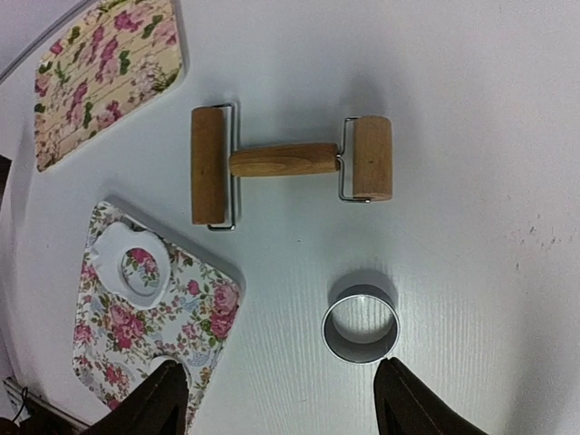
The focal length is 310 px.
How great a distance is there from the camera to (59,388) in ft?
1.37

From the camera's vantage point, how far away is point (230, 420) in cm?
30.2

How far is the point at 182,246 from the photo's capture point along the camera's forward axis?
304 mm

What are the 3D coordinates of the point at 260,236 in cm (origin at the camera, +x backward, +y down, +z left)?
(-27.8, 1.7, 2.1)

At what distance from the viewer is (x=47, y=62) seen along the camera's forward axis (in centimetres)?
37.6

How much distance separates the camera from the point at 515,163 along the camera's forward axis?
0.21m

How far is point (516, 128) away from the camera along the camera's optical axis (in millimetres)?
205

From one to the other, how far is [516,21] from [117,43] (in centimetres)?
45.1

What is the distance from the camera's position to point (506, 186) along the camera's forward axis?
0.695 ft

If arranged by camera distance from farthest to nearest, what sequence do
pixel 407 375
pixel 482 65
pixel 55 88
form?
pixel 55 88, pixel 482 65, pixel 407 375

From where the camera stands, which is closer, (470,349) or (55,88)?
(470,349)

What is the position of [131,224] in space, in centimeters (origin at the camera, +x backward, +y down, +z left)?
(-32.1, 0.7, 16.9)

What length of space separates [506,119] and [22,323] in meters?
0.80

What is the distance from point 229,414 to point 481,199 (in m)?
0.34

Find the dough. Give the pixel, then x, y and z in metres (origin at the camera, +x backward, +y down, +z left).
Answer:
(130, 267), at (-0.325, 0.057, 0.174)

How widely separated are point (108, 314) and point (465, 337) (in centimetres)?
40.0

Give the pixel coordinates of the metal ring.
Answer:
[362,323]

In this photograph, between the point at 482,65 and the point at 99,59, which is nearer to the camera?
the point at 482,65

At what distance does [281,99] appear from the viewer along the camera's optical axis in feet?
0.87
